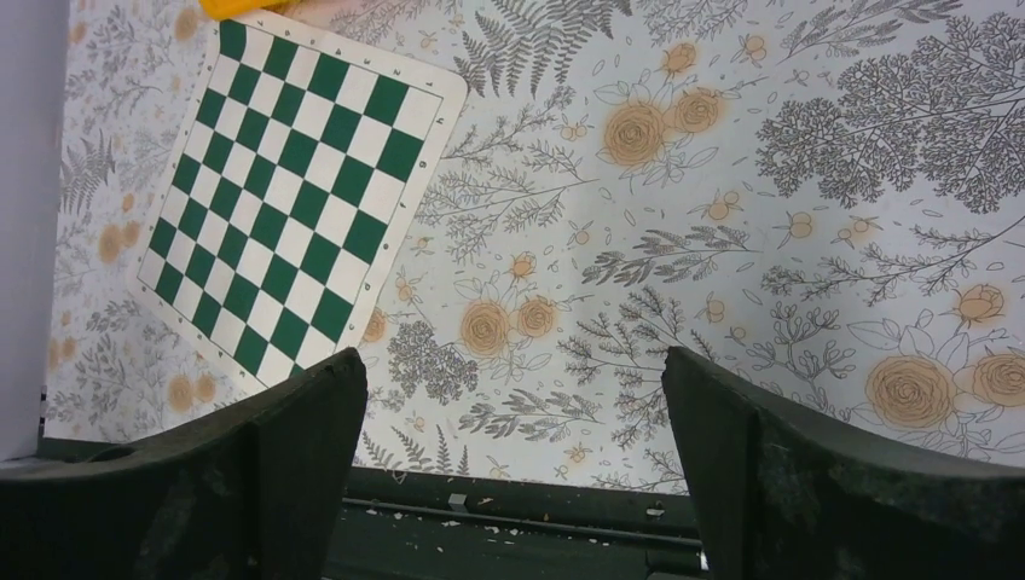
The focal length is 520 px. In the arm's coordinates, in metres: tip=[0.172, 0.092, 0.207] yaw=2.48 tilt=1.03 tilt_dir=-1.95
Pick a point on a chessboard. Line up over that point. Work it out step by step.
Chessboard: pixel (322, 115)
Going straight down, the gripper lands at: (654, 350)
Offset right in the picture: about -0.288 m
Offset up in the picture: about 0.212 m
Picture right, in the arm's axes = (cos(yaw), sin(yaw)) = (cos(2.48), sin(2.48)) = (-0.789, 0.614)
Picture up, in the arm's axes = (-sin(yaw), cos(yaw)) = (-0.614, -0.789)
Move = offset right * picture right + offset up * picture up = -0.288 * (-0.789, 0.614) + 0.212 * (-0.614, -0.789) = (0.097, -0.344) m
Goal = tip + move = (0.172, 0.092) + (0.097, -0.344) = (0.269, -0.252) m
Length of the move = sqrt(0.097^2 + (-0.344)^2) = 0.357 m
Lined up already (within 0.02 m)? 0.357 >= 0.02, so no
